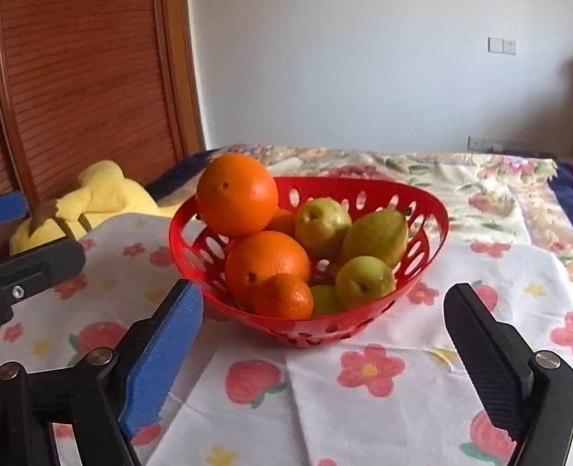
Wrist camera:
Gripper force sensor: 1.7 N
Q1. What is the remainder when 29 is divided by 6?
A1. The remainder is 5.

Q2. Depth estimate for the large orange @ (237, 195), please.
A2. Roughly 0.307 meters.

Q3. Not the pixel distance, the real one: how far is the large orange @ (237, 195) from the basket @ (429, 221)?
A3. Roughly 0.179 meters.

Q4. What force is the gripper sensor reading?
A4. 1.7 N

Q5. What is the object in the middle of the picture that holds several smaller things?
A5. A red basket

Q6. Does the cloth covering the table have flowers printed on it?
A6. Yes, the tablecloth has flowers printed on it.

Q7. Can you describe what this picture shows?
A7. Black gripper fingers face a red basket of oranges and greenish-yellow fruit on a white printed tablecloth, with a brown panelled door, floral fabric and a pale wall behind.

